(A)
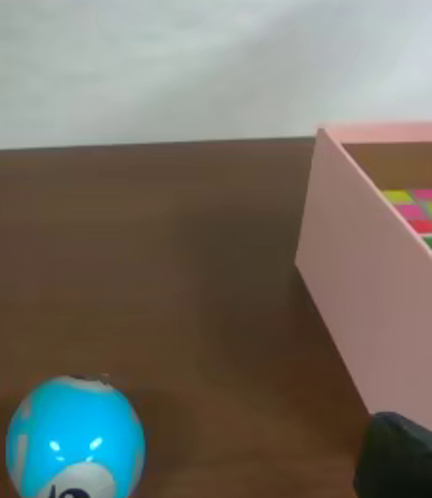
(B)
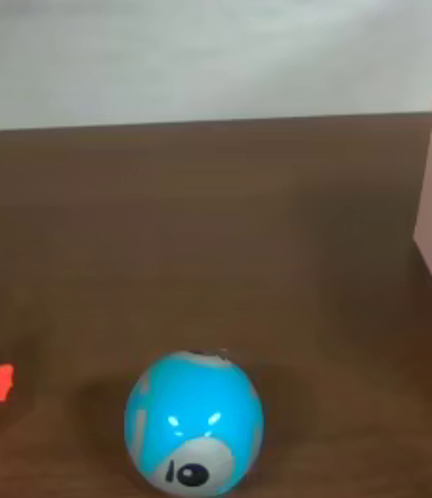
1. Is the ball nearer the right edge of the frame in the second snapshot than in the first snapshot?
Yes.
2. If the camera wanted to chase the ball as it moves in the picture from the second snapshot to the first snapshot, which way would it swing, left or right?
Left.
